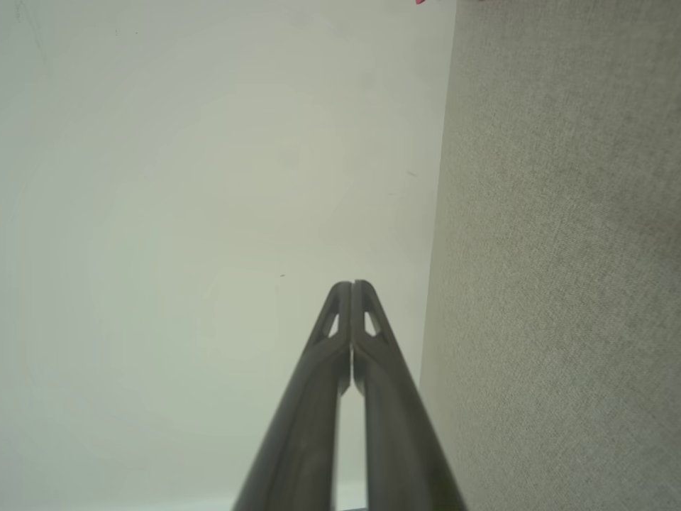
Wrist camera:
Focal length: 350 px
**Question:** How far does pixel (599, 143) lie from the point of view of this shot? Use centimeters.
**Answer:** Depth: 15.6 cm.

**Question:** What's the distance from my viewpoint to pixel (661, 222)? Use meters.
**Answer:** Pixel (661, 222) sits about 0.124 m away.

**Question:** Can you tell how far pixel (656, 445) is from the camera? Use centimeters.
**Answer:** Roughly 12.4 cm from the viewpoint.

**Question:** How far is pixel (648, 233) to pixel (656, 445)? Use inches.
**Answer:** About 3.4 in apart.

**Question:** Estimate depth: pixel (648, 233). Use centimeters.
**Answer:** The camera is 12.9 cm from pixel (648, 233).

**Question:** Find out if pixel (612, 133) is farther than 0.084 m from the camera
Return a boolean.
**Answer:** True

